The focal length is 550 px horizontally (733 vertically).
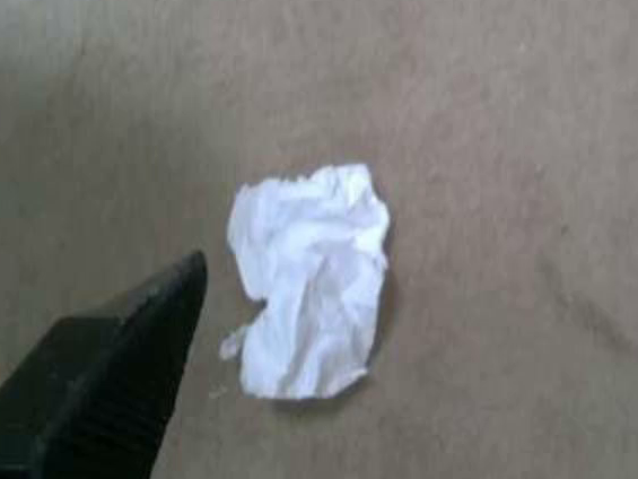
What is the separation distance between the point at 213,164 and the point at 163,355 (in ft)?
0.763

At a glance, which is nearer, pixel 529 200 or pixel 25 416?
pixel 25 416

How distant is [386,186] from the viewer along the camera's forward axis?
0.309m

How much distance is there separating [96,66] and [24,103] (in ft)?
0.147

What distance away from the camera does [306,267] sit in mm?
271

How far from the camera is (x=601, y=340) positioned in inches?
10.43

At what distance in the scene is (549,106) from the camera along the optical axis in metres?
0.309

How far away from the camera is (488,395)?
26.7 centimetres

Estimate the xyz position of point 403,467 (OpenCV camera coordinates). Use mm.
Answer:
(41, 83, 264)

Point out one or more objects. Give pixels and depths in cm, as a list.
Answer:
- crumpled white tissue [311, 280]: 26.7 cm

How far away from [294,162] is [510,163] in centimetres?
12.4

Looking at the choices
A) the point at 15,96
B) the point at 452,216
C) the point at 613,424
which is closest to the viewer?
the point at 613,424

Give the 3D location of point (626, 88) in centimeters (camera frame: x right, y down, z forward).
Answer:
(18.1, -6.7, 30.5)

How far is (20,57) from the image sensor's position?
0.374 m

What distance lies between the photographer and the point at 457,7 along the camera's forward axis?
1.106 feet

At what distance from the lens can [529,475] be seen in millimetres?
253

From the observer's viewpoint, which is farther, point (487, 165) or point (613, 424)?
point (487, 165)

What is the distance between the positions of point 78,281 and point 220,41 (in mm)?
134
